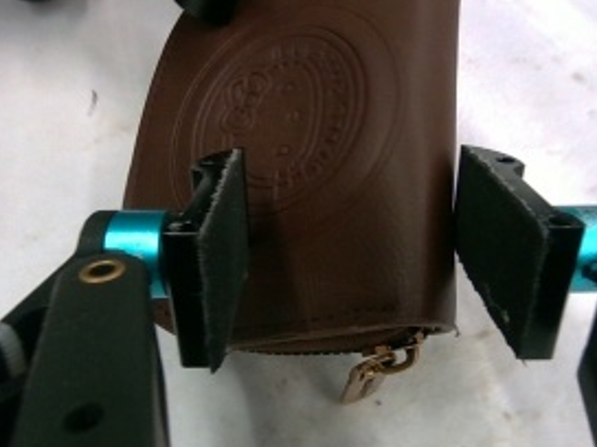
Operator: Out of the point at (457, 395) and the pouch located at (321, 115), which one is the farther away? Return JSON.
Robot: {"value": "point at (457, 395)"}
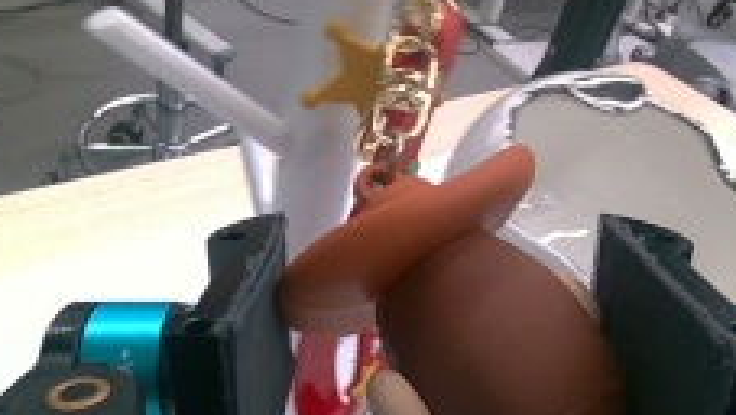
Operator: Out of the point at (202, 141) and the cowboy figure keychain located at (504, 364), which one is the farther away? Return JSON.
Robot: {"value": "point at (202, 141)"}
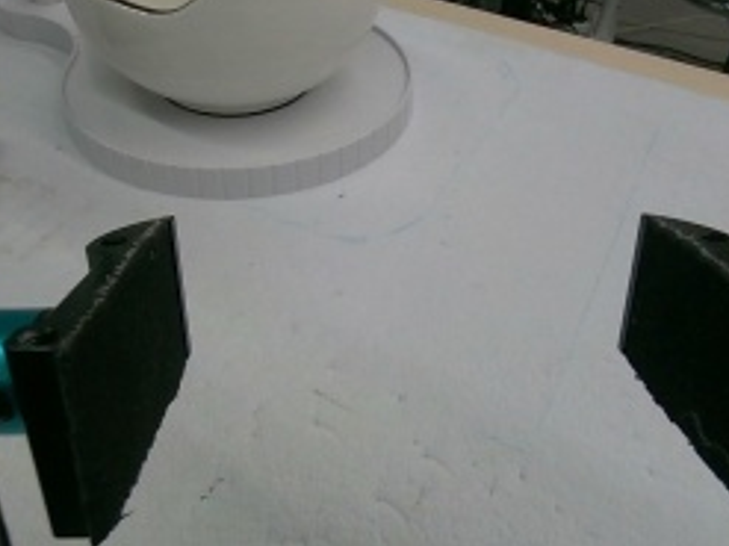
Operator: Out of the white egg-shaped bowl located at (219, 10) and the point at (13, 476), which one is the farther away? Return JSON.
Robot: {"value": "white egg-shaped bowl located at (219, 10)"}
